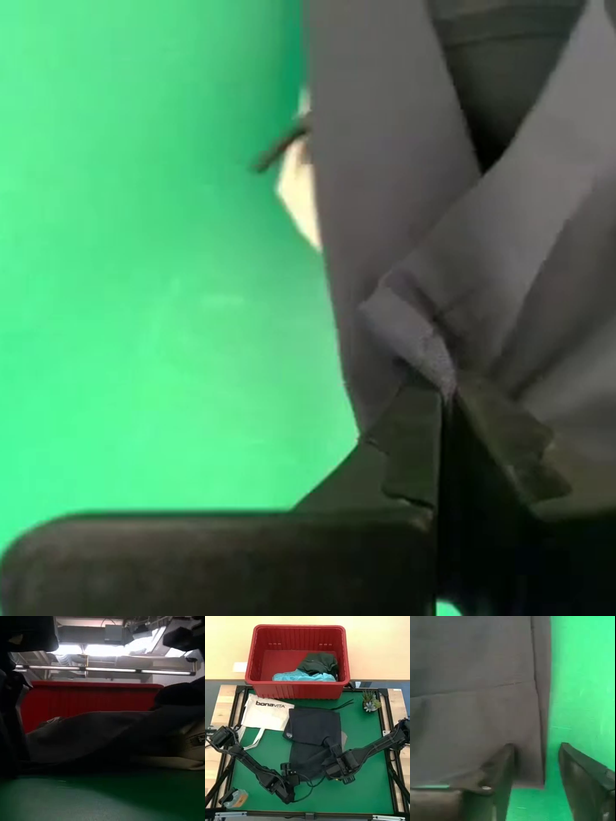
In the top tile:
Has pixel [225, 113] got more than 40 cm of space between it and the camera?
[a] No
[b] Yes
a
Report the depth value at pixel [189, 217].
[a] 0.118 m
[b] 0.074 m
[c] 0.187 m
c
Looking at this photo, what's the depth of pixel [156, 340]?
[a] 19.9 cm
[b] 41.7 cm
a
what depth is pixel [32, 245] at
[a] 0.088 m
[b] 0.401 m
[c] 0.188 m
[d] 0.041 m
c
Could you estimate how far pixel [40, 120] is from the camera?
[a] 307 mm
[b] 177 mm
b
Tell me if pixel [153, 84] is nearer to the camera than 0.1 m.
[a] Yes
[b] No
b
